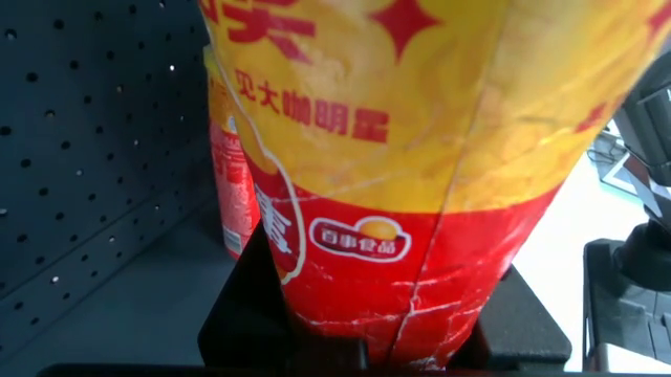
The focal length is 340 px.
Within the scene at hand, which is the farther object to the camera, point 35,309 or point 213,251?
point 213,251

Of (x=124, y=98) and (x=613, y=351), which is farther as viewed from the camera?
(x=613, y=351)

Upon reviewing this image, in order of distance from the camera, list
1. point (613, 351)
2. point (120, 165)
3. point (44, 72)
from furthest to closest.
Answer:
point (613, 351)
point (120, 165)
point (44, 72)

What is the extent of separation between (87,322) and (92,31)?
22.4 centimetres

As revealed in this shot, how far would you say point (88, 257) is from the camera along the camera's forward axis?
0.287 m

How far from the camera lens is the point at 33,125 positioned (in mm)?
214

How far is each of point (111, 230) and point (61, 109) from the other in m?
0.114

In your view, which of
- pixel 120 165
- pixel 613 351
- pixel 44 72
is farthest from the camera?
pixel 613 351

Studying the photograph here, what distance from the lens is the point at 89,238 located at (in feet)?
0.928

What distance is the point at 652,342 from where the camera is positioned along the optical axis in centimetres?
44.5

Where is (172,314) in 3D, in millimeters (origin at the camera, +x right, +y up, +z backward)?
(-142, -106, -300)

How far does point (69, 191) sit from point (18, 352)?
12.9 centimetres

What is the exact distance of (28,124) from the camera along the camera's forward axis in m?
0.211

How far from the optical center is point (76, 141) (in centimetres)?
24.3

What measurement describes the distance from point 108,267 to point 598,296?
0.607 meters

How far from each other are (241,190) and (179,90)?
0.111 meters

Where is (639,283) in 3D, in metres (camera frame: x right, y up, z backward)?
(0.418, -0.127, -0.481)

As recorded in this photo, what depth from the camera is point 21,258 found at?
239 mm

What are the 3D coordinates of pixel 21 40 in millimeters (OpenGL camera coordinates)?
(-175, 84, -192)

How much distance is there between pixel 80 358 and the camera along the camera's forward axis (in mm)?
263

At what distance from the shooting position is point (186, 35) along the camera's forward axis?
290mm

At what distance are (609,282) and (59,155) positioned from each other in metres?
0.660

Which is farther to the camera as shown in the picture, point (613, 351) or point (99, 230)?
point (613, 351)
